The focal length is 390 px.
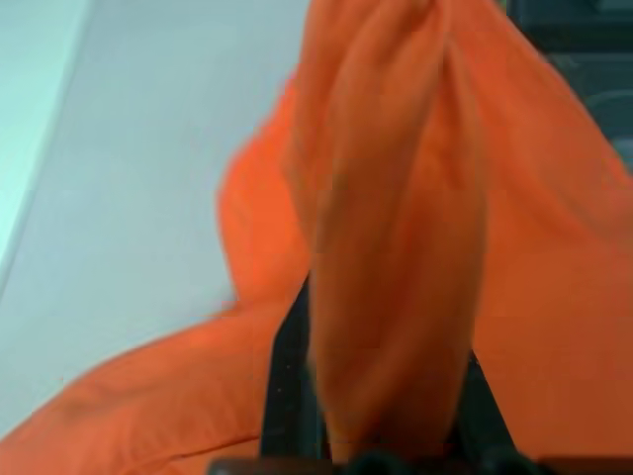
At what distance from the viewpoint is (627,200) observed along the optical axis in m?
0.169

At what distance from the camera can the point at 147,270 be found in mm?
278

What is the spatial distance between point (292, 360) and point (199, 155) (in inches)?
11.38

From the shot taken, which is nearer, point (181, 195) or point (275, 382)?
point (275, 382)

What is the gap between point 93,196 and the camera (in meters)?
0.332

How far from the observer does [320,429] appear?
0.204 feet

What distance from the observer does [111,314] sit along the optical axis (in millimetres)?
266

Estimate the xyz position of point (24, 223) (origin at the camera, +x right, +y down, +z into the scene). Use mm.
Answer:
(-248, -11, 332)

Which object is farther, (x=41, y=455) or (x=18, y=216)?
(x=18, y=216)

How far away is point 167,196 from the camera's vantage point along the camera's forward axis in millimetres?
313

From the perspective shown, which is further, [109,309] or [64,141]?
[64,141]

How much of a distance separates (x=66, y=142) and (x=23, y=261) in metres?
0.135

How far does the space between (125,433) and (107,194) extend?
244 millimetres

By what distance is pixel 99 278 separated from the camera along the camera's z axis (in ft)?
0.932

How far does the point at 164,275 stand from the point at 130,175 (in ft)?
0.376

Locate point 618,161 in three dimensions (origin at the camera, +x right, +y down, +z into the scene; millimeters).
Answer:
(137, -33, 175)

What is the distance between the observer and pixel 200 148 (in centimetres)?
33.5
